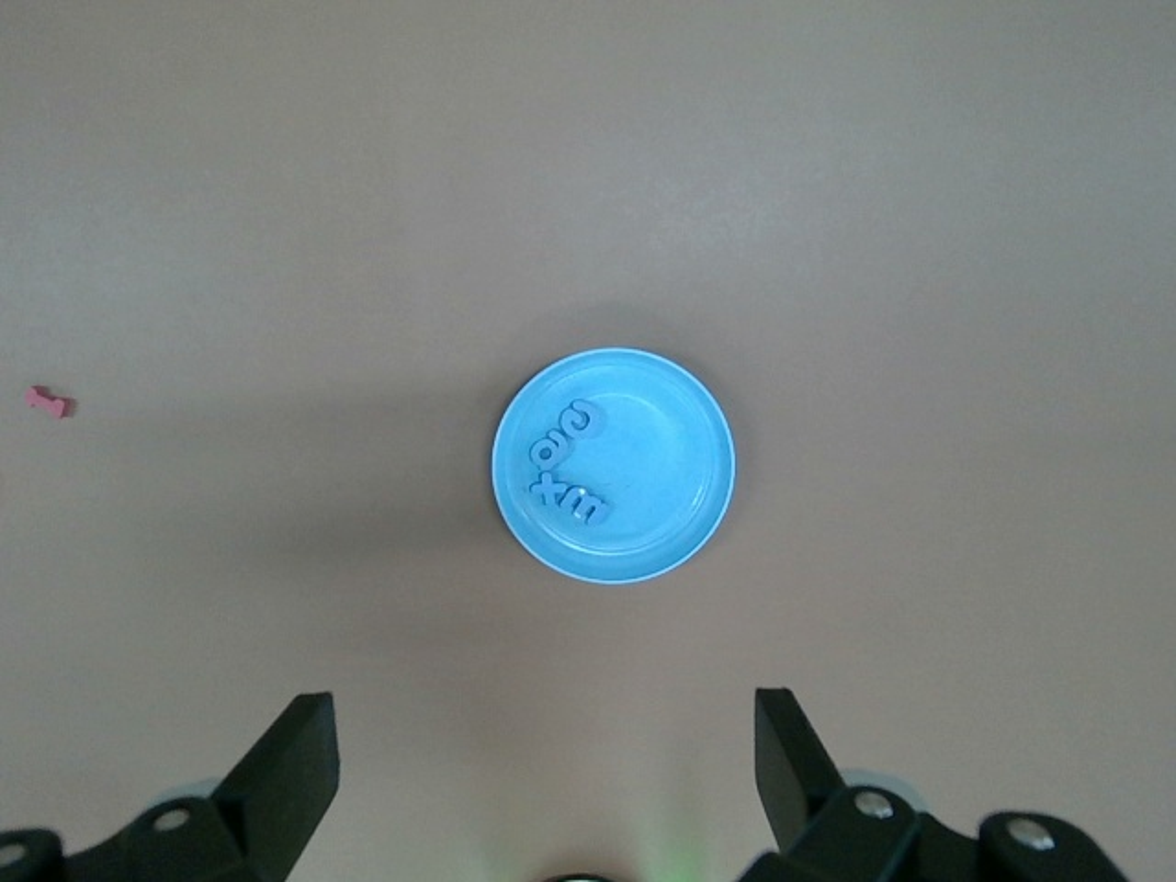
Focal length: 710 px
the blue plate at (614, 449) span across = 19.6 cm
